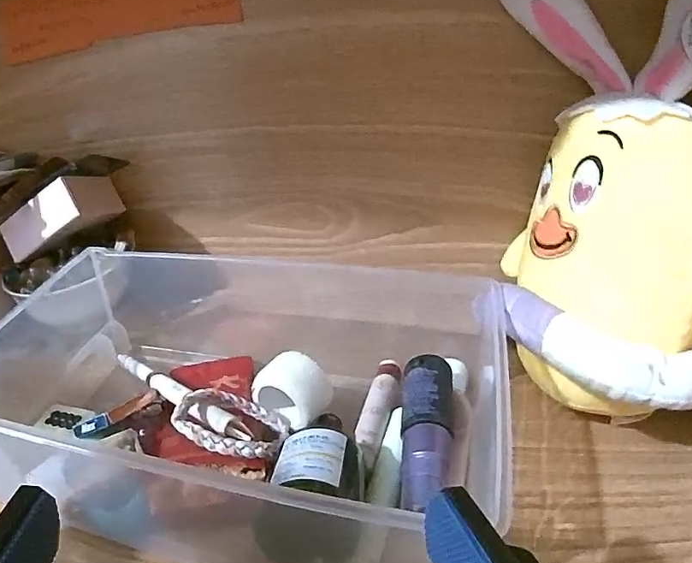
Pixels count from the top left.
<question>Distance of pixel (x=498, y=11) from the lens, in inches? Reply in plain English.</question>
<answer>In camera coordinates, pixel (x=498, y=11) has a depth of 12.2 in.</answer>
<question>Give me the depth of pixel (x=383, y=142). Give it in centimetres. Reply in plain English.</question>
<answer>Relative to the camera, pixel (x=383, y=142) sits at a depth of 36.4 cm.</answer>
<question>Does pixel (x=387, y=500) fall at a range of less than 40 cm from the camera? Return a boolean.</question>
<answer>True</answer>
